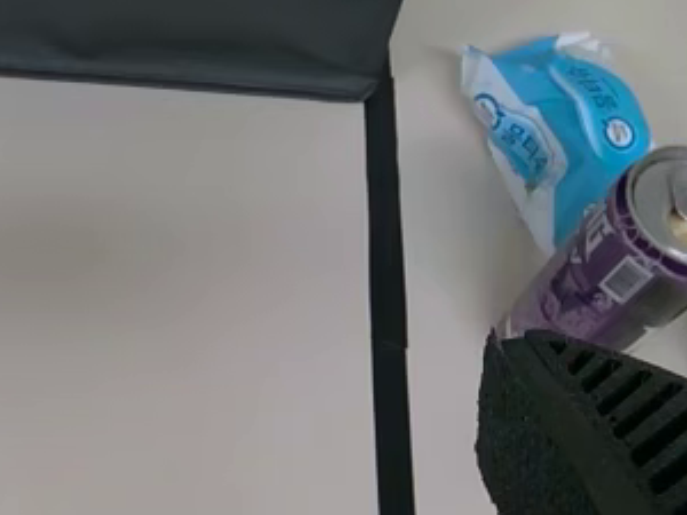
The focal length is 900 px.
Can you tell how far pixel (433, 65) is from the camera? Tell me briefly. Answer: The camera is 57.0 cm from pixel (433, 65).
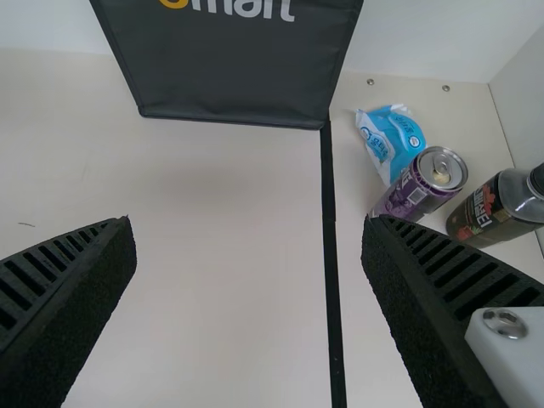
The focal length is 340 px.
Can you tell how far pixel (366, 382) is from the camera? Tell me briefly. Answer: The camera is 39.0 cm from pixel (366, 382).
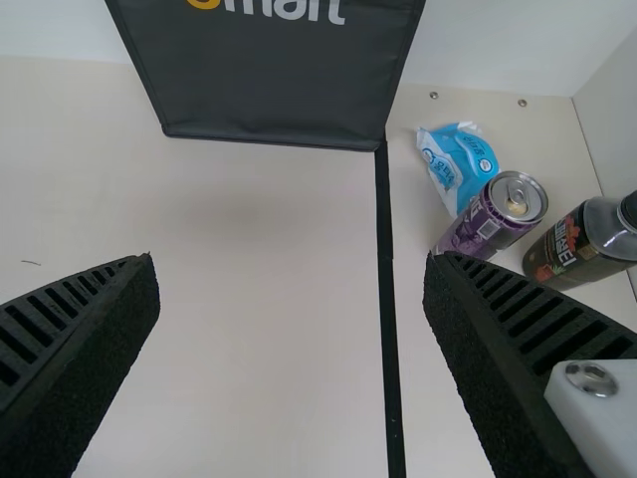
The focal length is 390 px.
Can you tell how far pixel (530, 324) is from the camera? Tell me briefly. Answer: The camera is 8.1 cm from pixel (530, 324).
